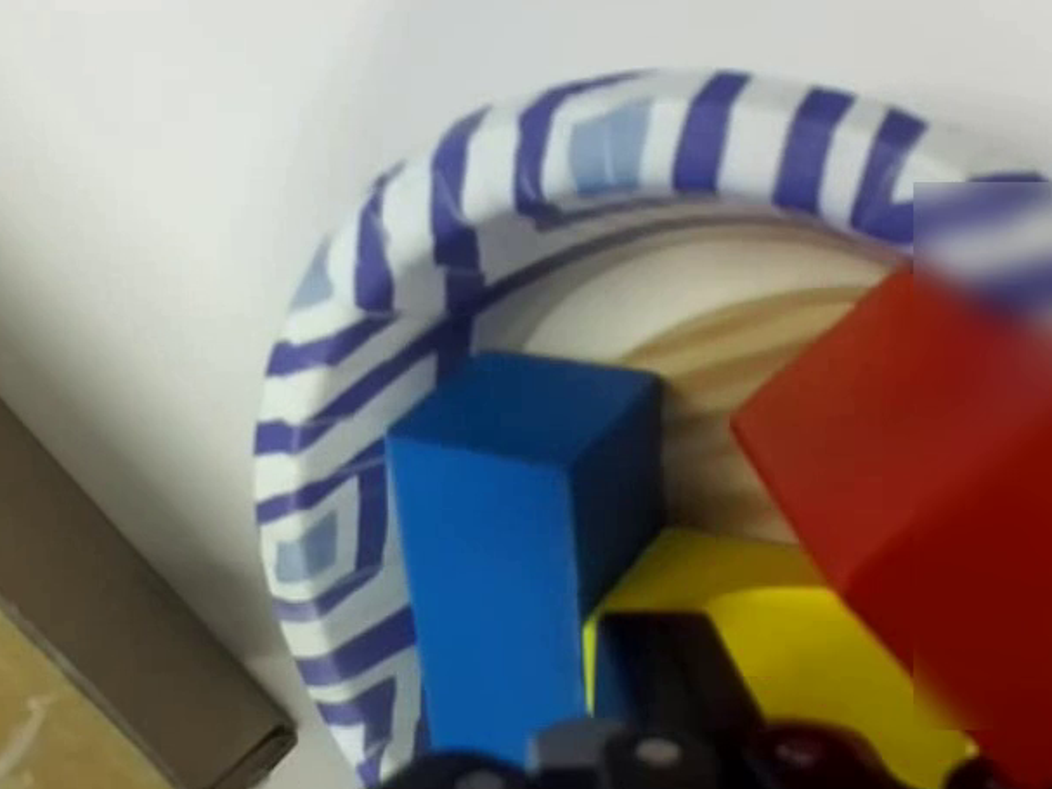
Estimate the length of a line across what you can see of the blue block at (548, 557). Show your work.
True size ≈ 3.4 cm
Opposite edges: (402, 559), (640, 556)
Apparent size = √((640 − 402)² + (559 − 556)²) = 238 px
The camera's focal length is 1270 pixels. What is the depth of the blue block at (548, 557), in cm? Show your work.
Distance from the camera = focal length × true size ÷ apparent size = 1270 × 3.4 ÷ 238 = 18.1 cm
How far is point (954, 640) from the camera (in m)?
0.116
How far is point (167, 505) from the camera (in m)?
0.276
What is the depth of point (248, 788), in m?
0.249
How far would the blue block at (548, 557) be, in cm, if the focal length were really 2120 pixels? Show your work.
Distance from the camera = focal length × true size ÷ apparent size = 2120 × 3.4 ÷ 238 = 30.3 cm
